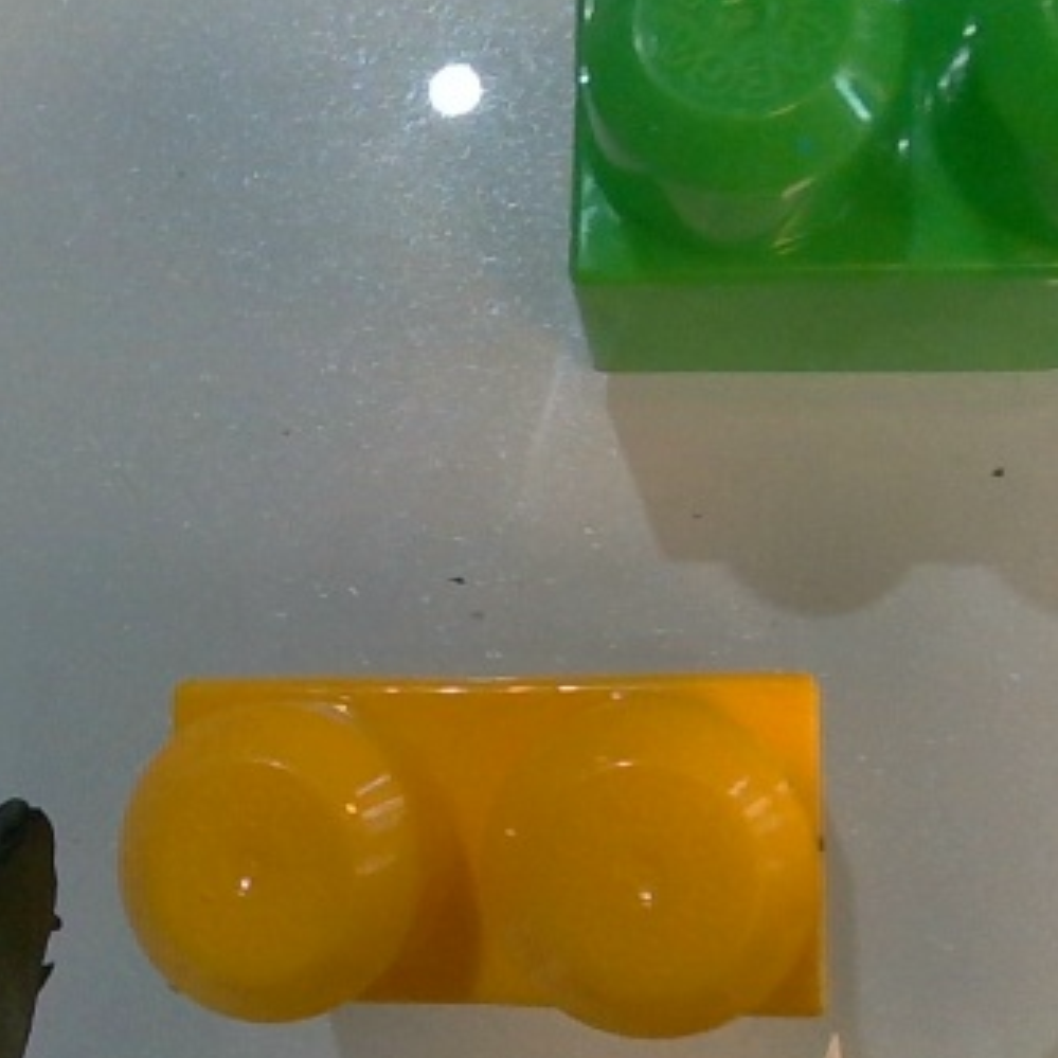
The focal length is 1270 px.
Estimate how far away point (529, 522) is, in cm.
16.3
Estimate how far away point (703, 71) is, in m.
0.10
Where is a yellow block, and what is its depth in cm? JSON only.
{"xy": [592, 849], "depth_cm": 10.0}
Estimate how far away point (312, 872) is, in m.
0.10
